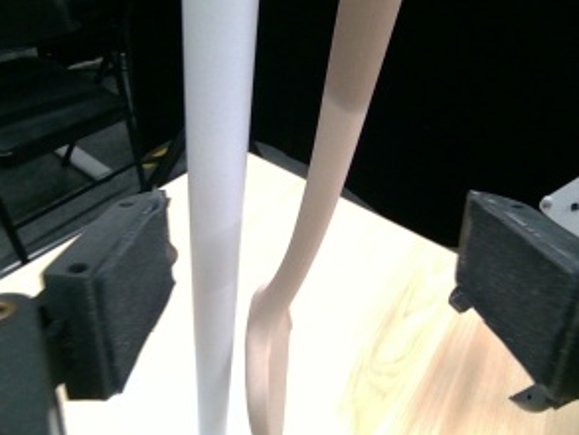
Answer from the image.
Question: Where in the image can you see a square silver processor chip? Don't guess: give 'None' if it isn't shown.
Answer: None

